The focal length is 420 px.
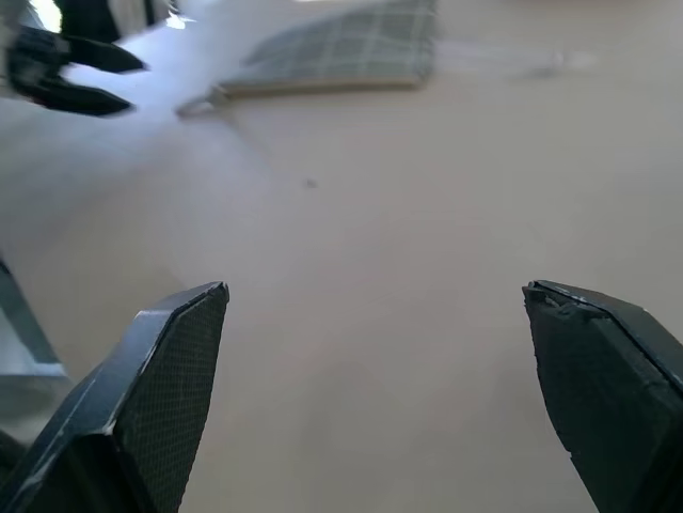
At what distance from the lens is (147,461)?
61 millimetres

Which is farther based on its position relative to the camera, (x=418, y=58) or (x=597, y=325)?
(x=418, y=58)

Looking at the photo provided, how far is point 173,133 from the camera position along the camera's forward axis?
376 millimetres

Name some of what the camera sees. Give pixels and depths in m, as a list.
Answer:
- pouch (342,48): 0.392 m

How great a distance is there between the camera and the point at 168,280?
239mm

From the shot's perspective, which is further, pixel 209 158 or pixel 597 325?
pixel 209 158

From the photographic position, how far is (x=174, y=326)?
0.073 m

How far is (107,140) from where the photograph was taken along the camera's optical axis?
0.398 meters

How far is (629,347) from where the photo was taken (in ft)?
0.216

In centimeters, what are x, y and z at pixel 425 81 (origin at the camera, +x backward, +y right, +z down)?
(-33.5, 7.2, -14.1)

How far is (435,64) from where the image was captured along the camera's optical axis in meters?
0.349

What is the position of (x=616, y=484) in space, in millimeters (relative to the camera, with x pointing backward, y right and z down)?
(-65, 44, 36)

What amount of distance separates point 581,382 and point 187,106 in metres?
0.418

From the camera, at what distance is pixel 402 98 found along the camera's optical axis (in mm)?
325

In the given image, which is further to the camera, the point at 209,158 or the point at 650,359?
the point at 209,158

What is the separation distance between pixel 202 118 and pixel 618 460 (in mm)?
391

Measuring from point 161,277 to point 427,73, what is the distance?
10.24 inches
